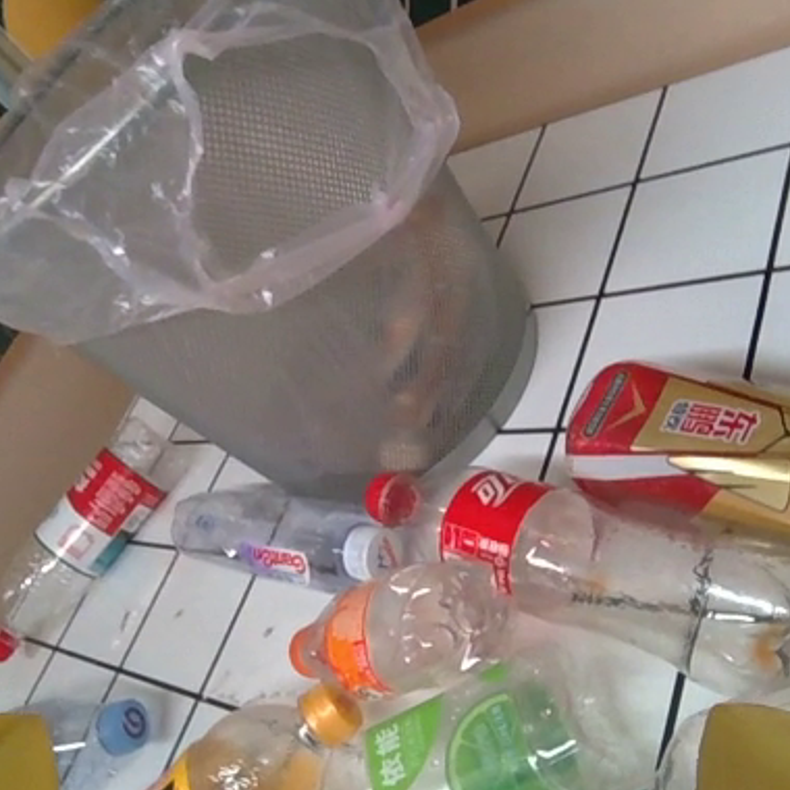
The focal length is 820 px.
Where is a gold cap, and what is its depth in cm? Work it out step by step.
Location: (331, 712)
Edge pixels: (308, 727), (354, 699)
Apparent span = sqrt((354 - 308)^2 + (727 - 699)^2) = 54 px
True span ≈ 2.6 cm
Depth = focal length * true span / apparent span = 820 * 2.6 / 54 = 39.5 cm
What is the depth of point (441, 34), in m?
0.633
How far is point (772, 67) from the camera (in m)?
0.529
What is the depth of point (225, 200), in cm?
33.4
